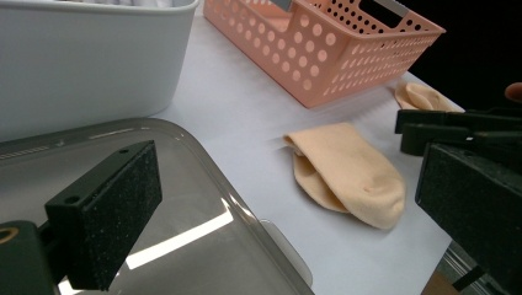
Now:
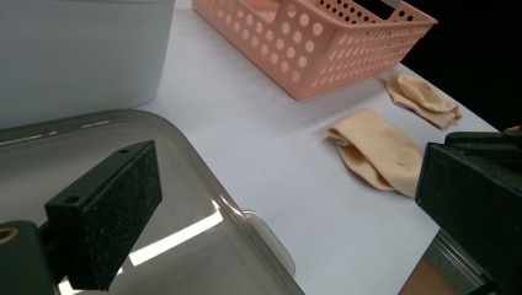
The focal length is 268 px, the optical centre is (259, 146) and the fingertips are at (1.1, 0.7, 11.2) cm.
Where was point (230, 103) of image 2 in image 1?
[243, 111]
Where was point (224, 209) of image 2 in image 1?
[235, 210]
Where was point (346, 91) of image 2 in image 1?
[355, 99]
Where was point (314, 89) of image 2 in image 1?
[325, 97]
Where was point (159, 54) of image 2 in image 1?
[177, 64]
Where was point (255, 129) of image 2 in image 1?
[267, 137]
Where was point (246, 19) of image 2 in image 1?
[258, 27]
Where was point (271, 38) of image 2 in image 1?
[283, 47]
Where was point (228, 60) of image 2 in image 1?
[239, 68]
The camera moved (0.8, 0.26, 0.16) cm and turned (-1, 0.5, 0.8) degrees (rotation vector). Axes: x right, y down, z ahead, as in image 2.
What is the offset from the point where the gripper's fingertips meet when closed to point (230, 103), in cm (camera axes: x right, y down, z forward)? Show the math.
Match in image 1: (243, 111)
Lens distortion: small
With the camera's turn undone = (243, 111) rotated by (1, -0.5, -0.8) degrees = (240, 106)
Shift in x = 240 - 230 = 10 px
Pixels from centre = 240 - 259 = -19 px
Depth = (focal length · move right - pixels from centre · move ahead) / shift = (268 · 0.8 - (-19) · 0.16) / 10 = (214.4 - (-3.04)) / 10 = 217.44 / 10 = 21.7 cm
Right of the camera = (x - centre x) · depth / focal length = (230 - 259) · 21.7 / 268 = -2.3 cm
Down from the camera = (y - centre y) · depth / focal length = (103 - 146) · 21.7 / 268 = -3.5 cm
Offset = (right, down, depth) - fingertips = (-2.3, -3.5, 21.7) - (1.1, 0.7, 11.2) = (-3.4, -4.2, 10.5) cm
Would closing now pinch that exact spot? no
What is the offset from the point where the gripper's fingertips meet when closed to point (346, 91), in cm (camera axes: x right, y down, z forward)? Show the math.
Match in image 1: (355, 99)
Lens distortion: small
With the camera's turn undone = (355, 99) rotated by (1, -0.5, -0.8) degrees = (352, 93)
Shift in x = 352 - 346 = 6 px, too small to triangulate
Estimated depth ≈ 32.6 cm
Right of the camera = (x - centre x) · depth / focal length = (346 - 259) · 32.6 / 268 = 10.6 cm
Down from the camera = (y - centre y) · depth / focal length = (91 - 146) · 32.6 / 268 = -6.7 cm
Offset = (right, down, depth) - fingertips = (10.6, -6.7, 32.6) - (1.1, 0.7, 11.2) = (9.5, -7.4, 21.4) cm
Would closing now pinch that exact spot? no
